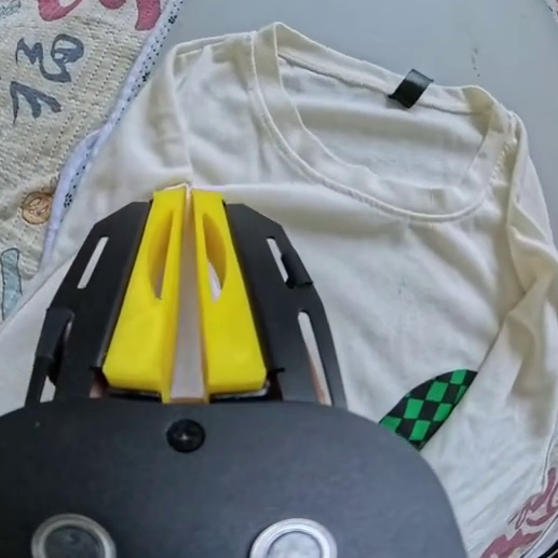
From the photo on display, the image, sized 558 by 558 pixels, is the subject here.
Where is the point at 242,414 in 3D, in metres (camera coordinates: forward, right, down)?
(0.055, -0.005, 0.026)

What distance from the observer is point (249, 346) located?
0.238 feet

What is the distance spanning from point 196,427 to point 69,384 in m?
0.030

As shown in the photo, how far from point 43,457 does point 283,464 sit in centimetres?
4.2

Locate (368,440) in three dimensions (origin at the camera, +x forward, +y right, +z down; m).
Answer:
(0.058, 0.019, 0.032)

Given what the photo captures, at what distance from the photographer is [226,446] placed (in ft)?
0.168

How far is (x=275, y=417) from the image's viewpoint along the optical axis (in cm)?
5.7

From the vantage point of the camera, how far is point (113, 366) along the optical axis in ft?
0.199

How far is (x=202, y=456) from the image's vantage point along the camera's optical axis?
4.9 centimetres

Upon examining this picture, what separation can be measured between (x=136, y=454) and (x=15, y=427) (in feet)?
0.079

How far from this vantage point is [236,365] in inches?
2.71

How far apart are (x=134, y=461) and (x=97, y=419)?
0.010 metres

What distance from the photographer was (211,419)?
5.3 cm

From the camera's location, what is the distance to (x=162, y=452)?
0.047 m

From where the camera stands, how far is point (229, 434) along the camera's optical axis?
0.172 feet

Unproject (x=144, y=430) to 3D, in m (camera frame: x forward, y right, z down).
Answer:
(0.049, -0.022, 0.028)
